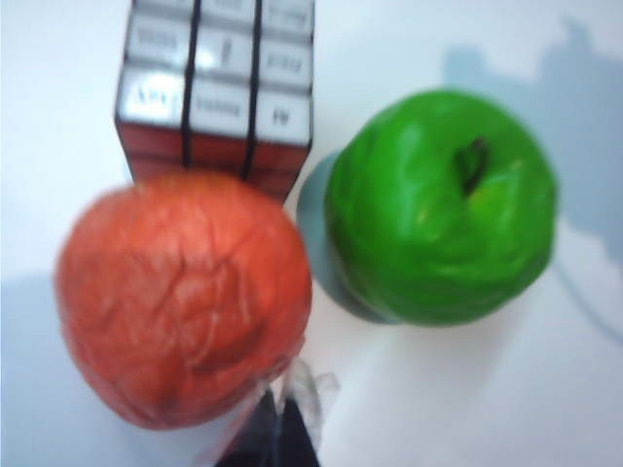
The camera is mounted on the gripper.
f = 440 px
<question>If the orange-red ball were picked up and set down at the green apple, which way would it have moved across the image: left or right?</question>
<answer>right</answer>
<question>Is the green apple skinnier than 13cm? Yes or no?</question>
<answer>yes</answer>
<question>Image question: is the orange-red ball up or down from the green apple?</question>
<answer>down</answer>
